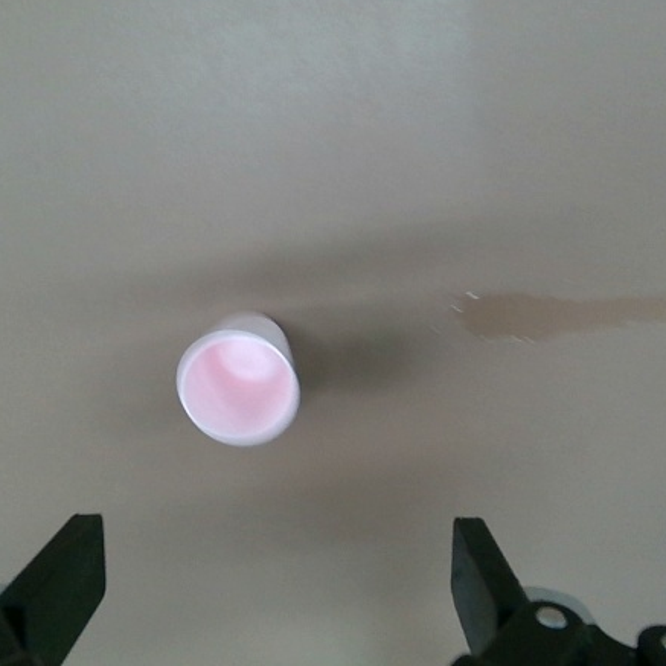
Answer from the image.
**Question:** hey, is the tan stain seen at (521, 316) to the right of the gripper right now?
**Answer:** Yep

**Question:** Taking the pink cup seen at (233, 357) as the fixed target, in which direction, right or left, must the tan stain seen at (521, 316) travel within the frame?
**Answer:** left

